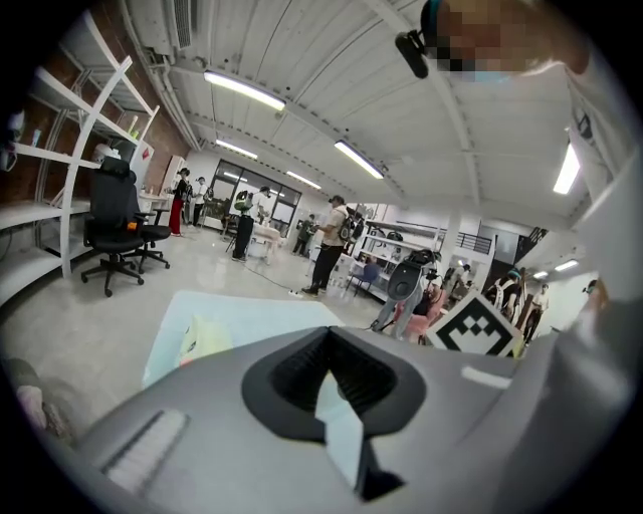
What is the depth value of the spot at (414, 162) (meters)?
2.342 m

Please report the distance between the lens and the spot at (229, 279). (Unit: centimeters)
196.7 cm

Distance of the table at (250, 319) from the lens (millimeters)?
439 mm

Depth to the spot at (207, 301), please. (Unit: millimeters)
418 mm

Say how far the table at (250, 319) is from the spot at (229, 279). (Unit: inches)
75.3 in

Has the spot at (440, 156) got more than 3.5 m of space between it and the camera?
no

